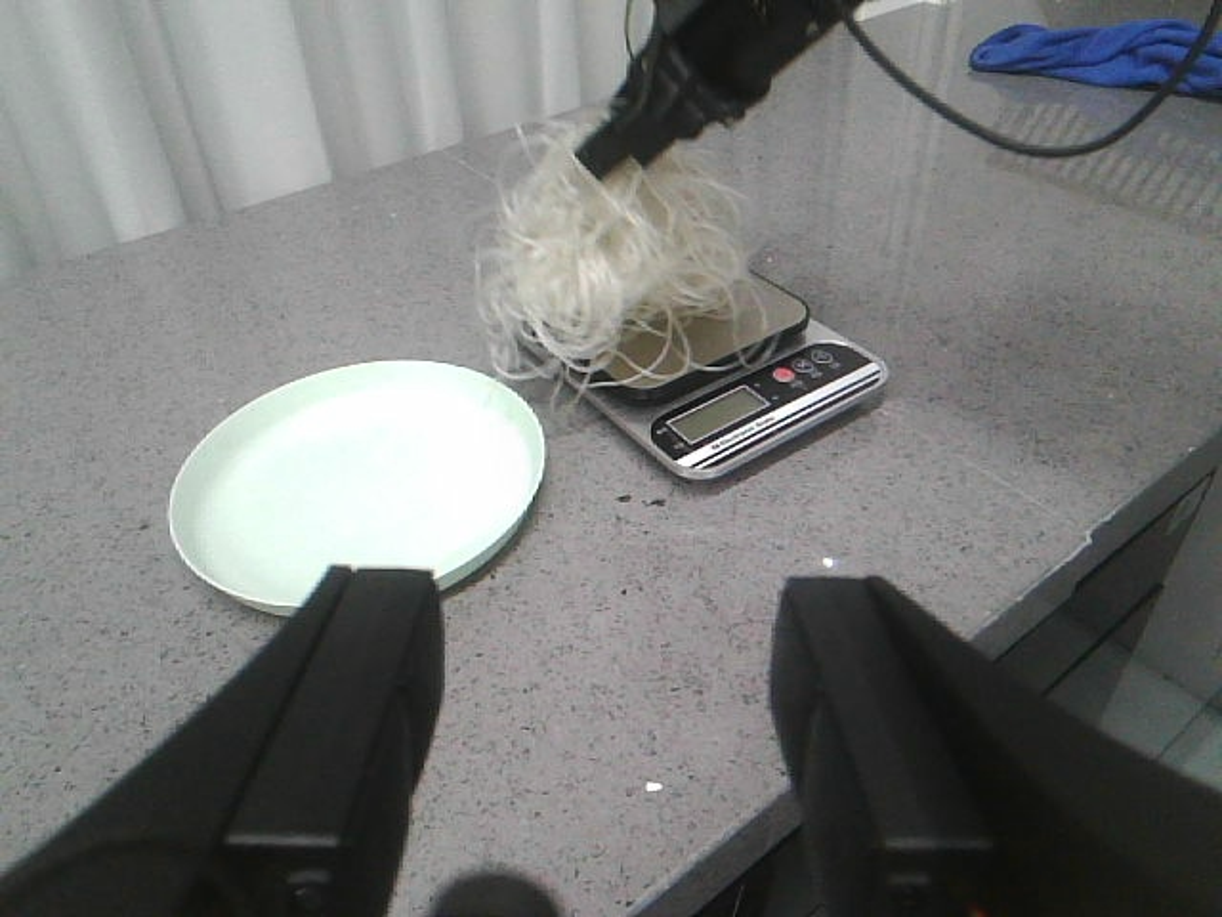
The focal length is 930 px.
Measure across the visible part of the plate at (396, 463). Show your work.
Physical size ~ 18.0 cm
Edges: (169, 514), (542, 452)
Size in the image = sqrt((542 - 169)**2 + (514 - 452)**2) = 378 px
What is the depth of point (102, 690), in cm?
39.5
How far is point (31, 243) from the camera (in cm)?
73.2
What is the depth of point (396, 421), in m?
0.523
